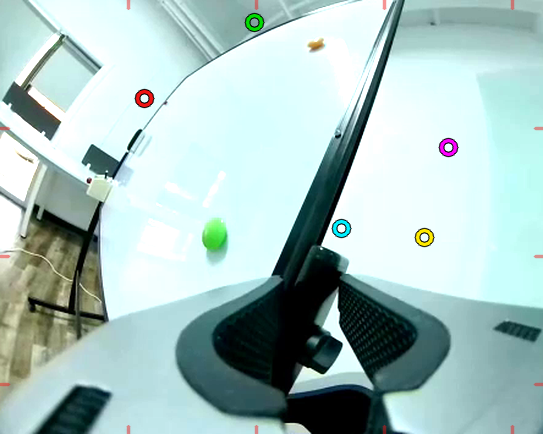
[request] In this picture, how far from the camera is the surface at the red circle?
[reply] 181.7 cm.
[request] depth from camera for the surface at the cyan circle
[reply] 77.6 cm.
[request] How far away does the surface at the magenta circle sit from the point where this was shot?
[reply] 53.9 cm.
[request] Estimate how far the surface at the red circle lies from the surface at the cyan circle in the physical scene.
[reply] 260.5 cm.
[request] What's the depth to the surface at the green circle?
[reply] 162.0 cm.
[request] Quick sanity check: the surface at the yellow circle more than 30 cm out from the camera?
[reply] Yes.
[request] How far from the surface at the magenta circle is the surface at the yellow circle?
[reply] 43.3 cm.
